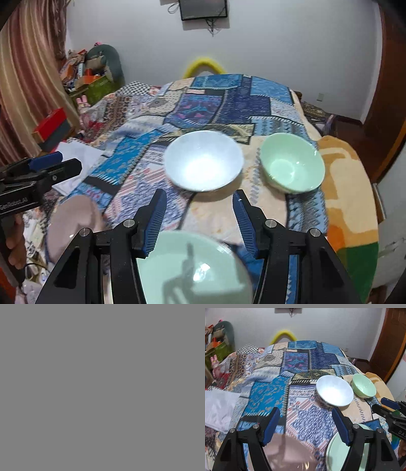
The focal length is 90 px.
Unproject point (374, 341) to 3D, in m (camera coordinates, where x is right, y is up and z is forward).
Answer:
(1.712, 1.173, 1.492)

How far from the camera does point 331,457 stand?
16.9 cm

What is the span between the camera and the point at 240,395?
0.418 meters

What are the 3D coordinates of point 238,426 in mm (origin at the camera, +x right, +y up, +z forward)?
(-241, -137, 237)

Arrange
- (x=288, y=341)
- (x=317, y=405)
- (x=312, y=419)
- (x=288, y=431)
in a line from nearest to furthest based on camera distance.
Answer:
(x=288, y=431), (x=312, y=419), (x=317, y=405), (x=288, y=341)

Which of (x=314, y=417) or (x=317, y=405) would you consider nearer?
(x=314, y=417)

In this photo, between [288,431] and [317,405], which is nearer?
[288,431]

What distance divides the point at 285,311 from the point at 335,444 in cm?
152.8

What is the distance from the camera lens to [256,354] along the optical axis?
0.686 metres

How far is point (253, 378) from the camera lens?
45.0cm

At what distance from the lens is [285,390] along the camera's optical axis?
347 millimetres

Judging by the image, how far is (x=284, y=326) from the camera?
1.105m

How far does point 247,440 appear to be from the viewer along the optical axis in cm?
5.8

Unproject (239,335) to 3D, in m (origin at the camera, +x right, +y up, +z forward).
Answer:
(-1.112, 0.877, 0.965)

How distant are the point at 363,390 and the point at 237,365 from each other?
3.192ft

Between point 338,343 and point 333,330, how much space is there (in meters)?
0.299

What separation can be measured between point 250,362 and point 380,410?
2.896 feet

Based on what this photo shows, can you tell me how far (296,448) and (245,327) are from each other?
5.328ft

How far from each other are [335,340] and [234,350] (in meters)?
1.881

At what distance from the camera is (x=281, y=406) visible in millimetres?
297

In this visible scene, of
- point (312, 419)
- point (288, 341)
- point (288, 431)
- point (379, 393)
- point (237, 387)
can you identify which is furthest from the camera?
point (288, 341)

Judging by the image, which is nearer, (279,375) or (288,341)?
(279,375)

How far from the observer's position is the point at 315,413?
289mm
